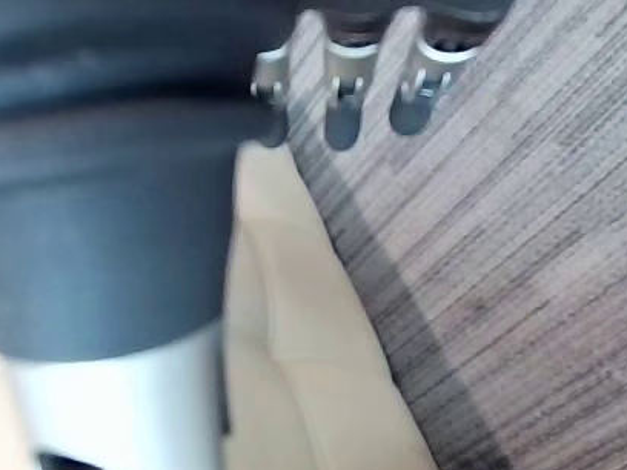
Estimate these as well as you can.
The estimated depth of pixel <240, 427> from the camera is twenty-nine centimetres.
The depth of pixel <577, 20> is forty-nine centimetres.
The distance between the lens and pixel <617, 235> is thirty-nine centimetres.
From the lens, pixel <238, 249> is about forty-five centimetres away.
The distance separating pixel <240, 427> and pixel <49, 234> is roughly twenty-six centimetres.
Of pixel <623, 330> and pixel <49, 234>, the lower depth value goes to pixel <49, 234>.
